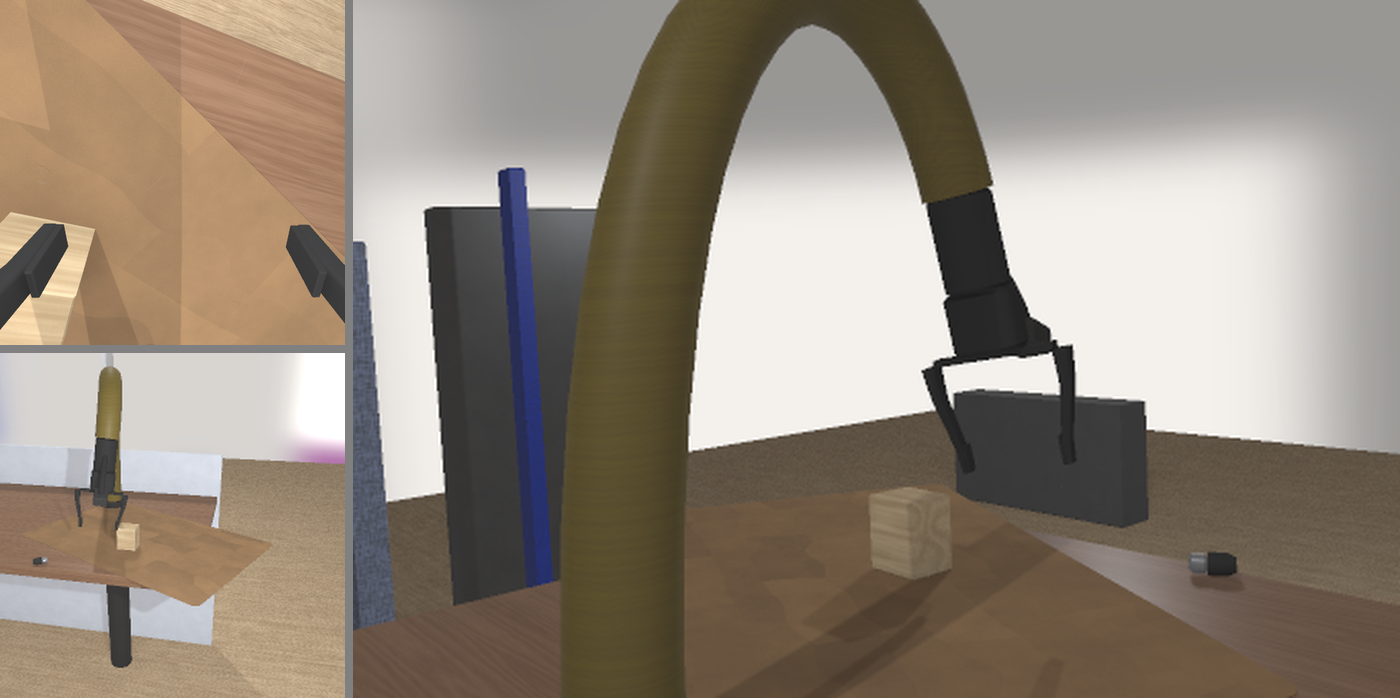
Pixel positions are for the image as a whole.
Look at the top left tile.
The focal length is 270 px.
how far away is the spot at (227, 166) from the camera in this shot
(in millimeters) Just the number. 182
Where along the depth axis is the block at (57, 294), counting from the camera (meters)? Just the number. 0.125
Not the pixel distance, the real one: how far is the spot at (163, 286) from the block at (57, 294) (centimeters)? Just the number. 9.8
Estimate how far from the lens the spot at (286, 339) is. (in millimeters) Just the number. 242
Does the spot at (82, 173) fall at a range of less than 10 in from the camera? yes
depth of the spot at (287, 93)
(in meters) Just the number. 0.172
